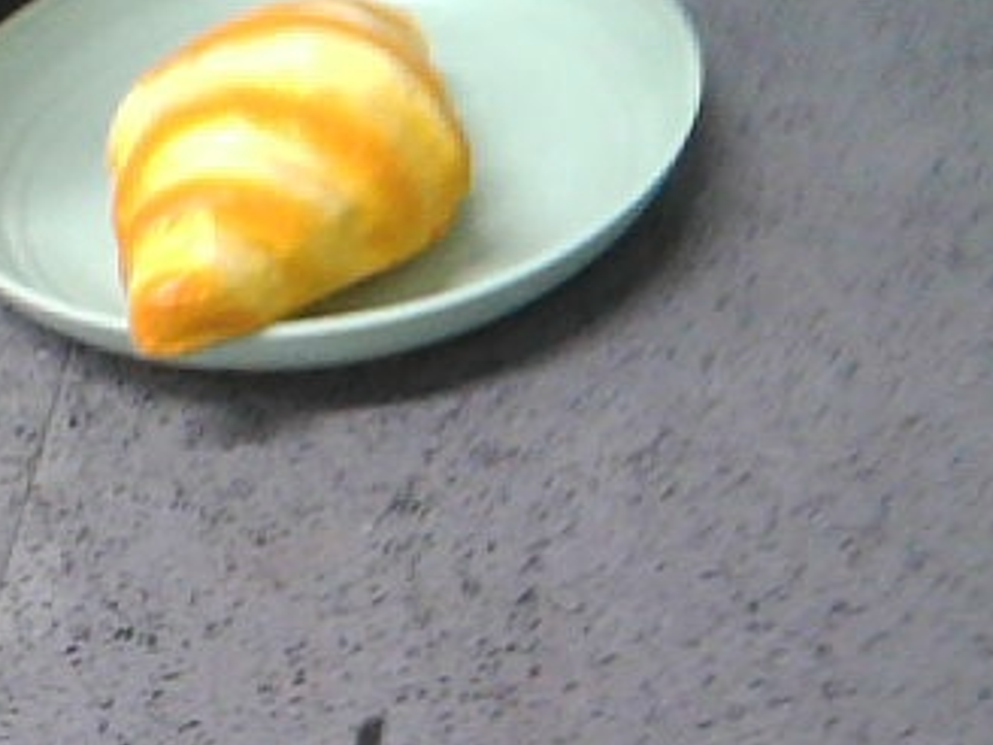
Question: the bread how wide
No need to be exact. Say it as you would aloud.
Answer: Eight centimetres

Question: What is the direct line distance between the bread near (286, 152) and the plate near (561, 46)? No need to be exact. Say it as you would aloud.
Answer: Thirteen centimetres

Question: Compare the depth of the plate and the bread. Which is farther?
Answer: The plate

